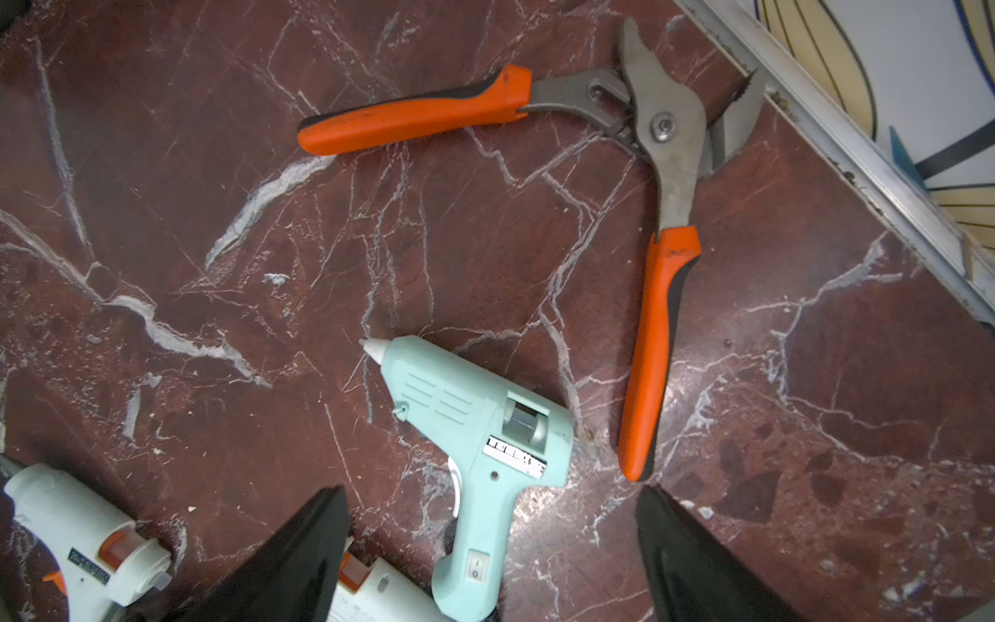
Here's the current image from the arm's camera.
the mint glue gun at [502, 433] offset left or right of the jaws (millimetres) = 5 to the right
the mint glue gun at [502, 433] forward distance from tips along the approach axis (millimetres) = 59
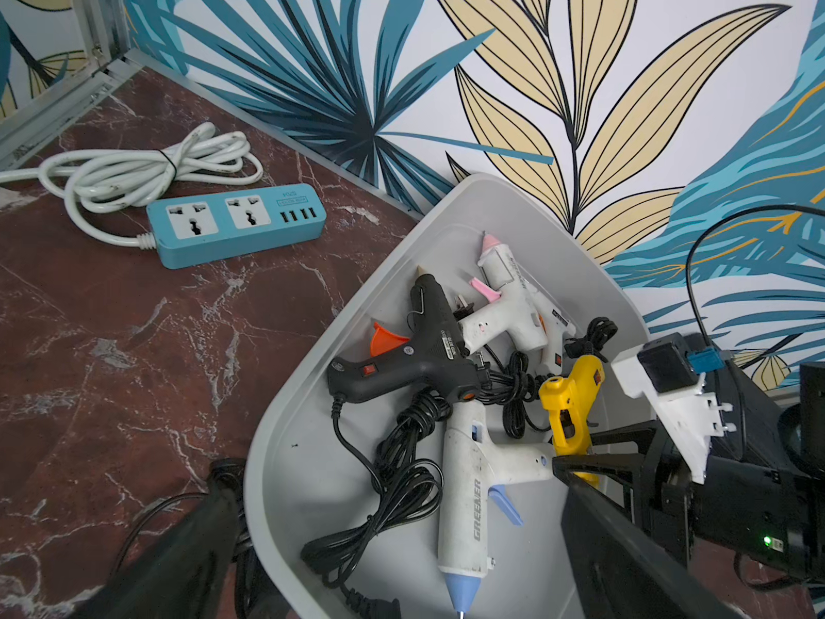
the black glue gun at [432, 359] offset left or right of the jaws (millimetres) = 32 to the right
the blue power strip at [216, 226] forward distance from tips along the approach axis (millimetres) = 253
